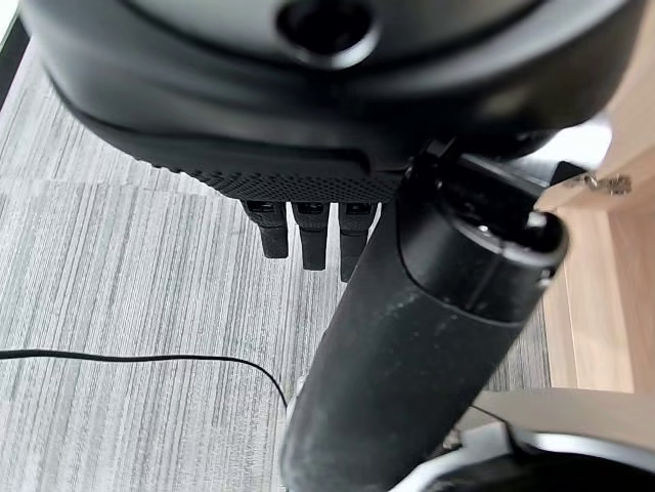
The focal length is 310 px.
Tell me which of point [126, 400] and point [14, 75] sits nearer to the lens. -> point [126, 400]
What depth would a depth sensor at the camera report for point [88, 452]? I need it in cm. Number only. -> 53.4
what is distance of point [23, 155] to the camera
I need it in cm. Number only. -> 67.8
